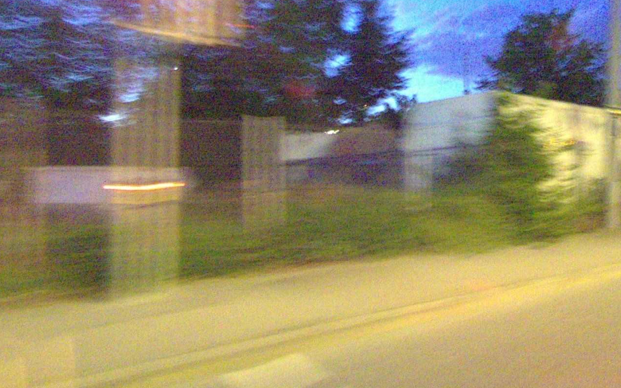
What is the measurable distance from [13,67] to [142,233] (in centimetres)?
1052

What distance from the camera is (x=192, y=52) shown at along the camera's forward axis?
16456mm

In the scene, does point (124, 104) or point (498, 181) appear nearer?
point (498, 181)

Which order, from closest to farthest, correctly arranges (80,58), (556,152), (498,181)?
(498,181) → (556,152) → (80,58)

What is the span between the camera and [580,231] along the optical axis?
9262 millimetres

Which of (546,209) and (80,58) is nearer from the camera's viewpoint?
(546,209)

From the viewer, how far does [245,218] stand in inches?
243

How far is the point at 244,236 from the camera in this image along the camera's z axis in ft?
20.4

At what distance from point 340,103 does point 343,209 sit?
14836 millimetres

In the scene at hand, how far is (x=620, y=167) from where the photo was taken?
9425 millimetres

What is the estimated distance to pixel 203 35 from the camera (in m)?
4.18

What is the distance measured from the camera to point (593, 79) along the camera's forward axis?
26122 millimetres

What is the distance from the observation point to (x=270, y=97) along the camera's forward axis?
1527 cm

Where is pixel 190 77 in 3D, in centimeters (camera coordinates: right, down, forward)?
(-369, -352, 1543)

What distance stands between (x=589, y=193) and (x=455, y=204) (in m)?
4.10

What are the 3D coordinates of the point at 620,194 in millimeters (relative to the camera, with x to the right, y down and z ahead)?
(7159, 29, 10510)

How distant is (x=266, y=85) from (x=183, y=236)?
10901 mm

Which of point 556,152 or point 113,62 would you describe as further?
point 113,62

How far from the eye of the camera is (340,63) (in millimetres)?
21319

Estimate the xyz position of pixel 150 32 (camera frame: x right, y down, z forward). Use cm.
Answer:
(-127, -125, 397)

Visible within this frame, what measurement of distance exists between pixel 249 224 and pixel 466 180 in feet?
16.0

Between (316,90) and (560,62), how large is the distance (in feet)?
61.5

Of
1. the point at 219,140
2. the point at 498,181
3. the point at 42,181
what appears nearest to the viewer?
the point at 498,181
